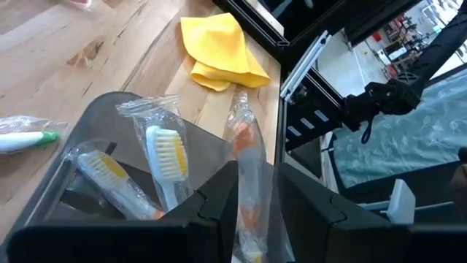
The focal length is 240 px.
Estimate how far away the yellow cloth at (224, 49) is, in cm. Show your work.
Real size ≈ 11.0 cm
Endpoints: (221, 14), (228, 85)
Size in pixels = √((228 - 221)² + (85 - 14)²) = 71 px
Depth = focal length · real size / size in pixels = 240 · 11.0 / 71 = 37.2 cm
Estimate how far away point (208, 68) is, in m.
0.325
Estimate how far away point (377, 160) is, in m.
1.968
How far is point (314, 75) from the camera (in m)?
0.568
